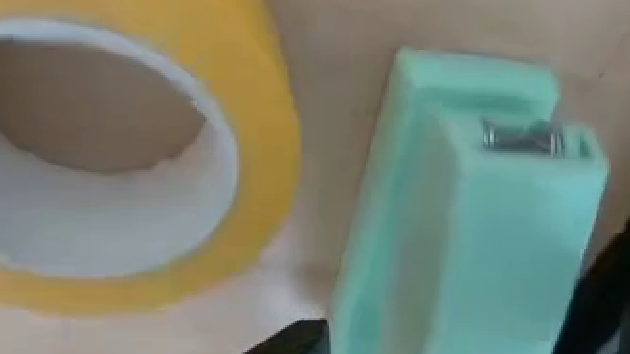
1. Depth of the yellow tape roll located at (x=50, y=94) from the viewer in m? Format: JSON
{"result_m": 0.113}
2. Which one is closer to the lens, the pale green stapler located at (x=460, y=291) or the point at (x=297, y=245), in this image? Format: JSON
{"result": "pale green stapler located at (x=460, y=291)"}
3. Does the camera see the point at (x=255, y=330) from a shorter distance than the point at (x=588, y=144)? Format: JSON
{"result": false}
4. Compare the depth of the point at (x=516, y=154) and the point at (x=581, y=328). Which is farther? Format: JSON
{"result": "point at (x=581, y=328)"}
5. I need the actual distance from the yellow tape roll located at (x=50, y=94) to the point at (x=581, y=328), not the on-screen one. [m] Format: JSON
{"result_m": 0.145}
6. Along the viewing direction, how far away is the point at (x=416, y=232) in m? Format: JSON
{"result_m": 0.107}
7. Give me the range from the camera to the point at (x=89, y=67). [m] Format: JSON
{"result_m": 0.111}
